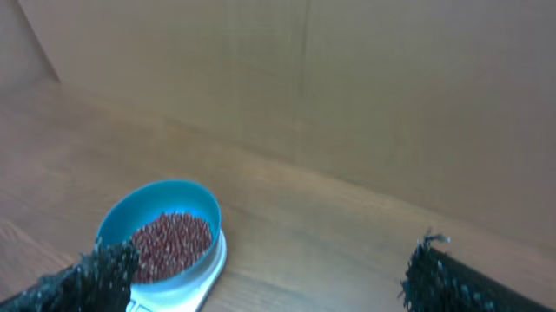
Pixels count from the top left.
alignment offset from the tool axis to the scale at pixel (184,298) - Left: 0.130 m, down: 0.277 m.
the bowl at pixel (168,196) lateral offset from jaws - Left: 0.177 m.
the scale at pixel (184,298) approach depth from the jaw tips - 0.202 m.
